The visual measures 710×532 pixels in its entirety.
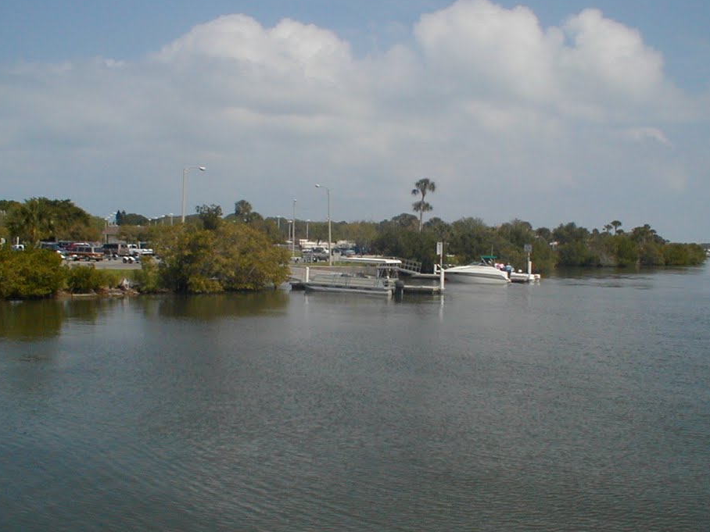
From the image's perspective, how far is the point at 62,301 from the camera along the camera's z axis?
4250 centimetres

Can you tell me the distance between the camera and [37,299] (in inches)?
1686

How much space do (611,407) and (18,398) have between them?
1449 centimetres

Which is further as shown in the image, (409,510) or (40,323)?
(40,323)

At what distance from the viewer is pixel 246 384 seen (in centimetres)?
2069

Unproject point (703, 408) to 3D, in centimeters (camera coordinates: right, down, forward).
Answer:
(872, 358, 1864)

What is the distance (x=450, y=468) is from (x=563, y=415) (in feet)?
16.9

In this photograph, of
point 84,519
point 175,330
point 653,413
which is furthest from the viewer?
point 175,330

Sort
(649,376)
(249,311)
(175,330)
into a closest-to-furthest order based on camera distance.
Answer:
1. (649,376)
2. (175,330)
3. (249,311)

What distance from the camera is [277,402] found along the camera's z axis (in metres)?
18.4

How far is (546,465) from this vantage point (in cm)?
1391

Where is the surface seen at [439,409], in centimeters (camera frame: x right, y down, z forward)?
(205, 348, 1815)

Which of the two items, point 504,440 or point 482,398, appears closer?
point 504,440

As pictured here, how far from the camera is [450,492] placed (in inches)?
492

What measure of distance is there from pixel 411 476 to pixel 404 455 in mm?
1186

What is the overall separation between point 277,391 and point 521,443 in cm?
699

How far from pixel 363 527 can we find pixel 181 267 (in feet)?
133

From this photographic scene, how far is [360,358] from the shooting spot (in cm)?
2556

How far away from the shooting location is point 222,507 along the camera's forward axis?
1180 centimetres

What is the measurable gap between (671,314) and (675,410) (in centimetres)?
2768

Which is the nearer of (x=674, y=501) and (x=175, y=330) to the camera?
(x=674, y=501)

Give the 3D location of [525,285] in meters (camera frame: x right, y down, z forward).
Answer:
(16.86, 1.94, 74.00)

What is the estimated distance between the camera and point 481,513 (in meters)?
11.7
